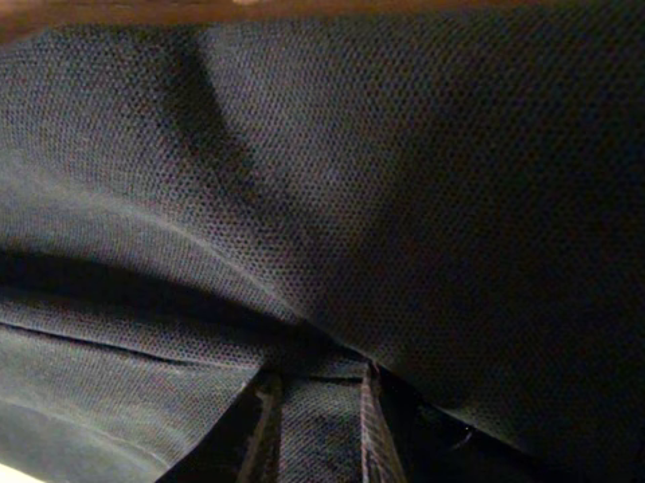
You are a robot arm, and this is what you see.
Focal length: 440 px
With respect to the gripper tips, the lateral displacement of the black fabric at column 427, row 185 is 1.6 centimetres to the right.
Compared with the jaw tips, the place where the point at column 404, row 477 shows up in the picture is lower.
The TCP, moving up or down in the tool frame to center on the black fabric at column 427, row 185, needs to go 5.1 centimetres up.
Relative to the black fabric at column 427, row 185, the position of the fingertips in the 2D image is lower.
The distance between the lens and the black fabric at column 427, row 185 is 6.8 centimetres.
